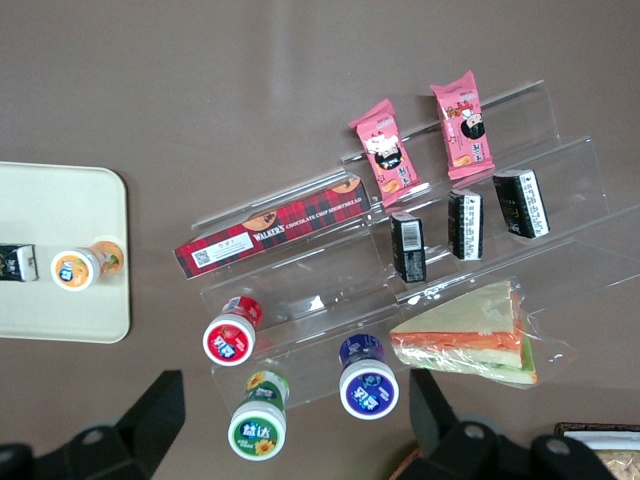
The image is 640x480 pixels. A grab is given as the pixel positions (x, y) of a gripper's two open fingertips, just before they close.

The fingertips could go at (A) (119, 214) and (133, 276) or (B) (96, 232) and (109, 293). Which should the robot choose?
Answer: B

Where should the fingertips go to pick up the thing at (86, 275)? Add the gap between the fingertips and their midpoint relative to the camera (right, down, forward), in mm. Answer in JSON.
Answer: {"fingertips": [[74, 240], [99, 290]], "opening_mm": 75, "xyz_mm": [-323, 34, 521]}

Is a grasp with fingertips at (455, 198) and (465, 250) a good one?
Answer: No

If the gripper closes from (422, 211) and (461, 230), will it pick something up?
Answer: No

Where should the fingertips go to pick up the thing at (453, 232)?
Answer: [[437, 239], [484, 210]]

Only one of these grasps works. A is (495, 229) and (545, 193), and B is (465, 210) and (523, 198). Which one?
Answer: A

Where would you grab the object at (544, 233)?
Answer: [[489, 210], [546, 192]]

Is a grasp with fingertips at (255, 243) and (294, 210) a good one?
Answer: No

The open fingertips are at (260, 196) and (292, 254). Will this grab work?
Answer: Yes

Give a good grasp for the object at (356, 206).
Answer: [[264, 202], [284, 250]]

